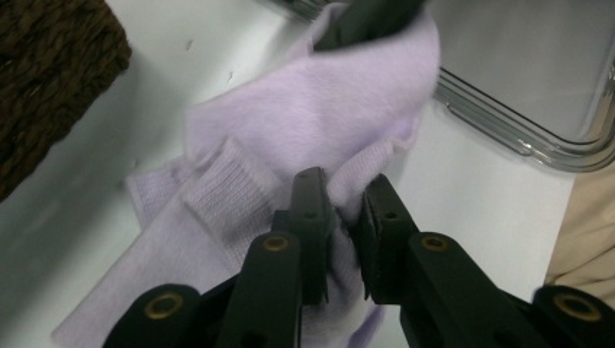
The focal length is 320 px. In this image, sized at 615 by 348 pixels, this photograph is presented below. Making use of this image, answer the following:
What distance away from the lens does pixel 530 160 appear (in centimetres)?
13.6

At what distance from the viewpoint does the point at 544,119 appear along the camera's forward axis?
0.142 metres

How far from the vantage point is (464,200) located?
0.422 ft

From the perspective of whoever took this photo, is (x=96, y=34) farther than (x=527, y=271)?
No

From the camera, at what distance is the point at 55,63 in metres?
0.095

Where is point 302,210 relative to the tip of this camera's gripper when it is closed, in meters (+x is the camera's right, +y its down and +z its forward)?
(-0.011, 0.001, -0.040)

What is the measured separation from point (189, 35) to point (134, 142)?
51mm

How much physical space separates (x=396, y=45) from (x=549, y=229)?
0.104 meters

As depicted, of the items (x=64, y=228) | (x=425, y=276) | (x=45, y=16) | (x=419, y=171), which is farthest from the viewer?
(x=419, y=171)

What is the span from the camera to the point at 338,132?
0.307 feet

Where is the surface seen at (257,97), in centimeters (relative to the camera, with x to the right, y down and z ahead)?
(-1.5, -2.2, 9.2)

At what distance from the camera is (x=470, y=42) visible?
0.147 metres

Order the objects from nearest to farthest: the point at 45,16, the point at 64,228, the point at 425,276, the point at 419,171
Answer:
the point at 425,276 < the point at 45,16 < the point at 64,228 < the point at 419,171

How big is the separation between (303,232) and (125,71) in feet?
0.341

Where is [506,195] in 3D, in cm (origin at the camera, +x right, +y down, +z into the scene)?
(8.4, 0.9, 13.1)

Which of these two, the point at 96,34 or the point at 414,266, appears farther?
the point at 96,34

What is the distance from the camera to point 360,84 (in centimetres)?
9.2

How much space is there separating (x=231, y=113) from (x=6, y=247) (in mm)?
88

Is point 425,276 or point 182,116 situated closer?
point 425,276

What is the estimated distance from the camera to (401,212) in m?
0.073

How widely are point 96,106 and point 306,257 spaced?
103 mm

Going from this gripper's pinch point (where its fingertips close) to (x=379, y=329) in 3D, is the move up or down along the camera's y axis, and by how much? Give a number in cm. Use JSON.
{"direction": "down", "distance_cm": 4.3}

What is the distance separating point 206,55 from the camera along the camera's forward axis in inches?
5.11

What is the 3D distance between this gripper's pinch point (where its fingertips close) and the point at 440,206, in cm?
4.6

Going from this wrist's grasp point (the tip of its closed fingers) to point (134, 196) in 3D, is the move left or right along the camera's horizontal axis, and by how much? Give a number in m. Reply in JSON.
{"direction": "left", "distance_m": 0.071}

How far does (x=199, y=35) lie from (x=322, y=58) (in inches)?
2.71

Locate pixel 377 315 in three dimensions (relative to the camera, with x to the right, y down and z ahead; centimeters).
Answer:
(2.2, 4.5, 10.1)
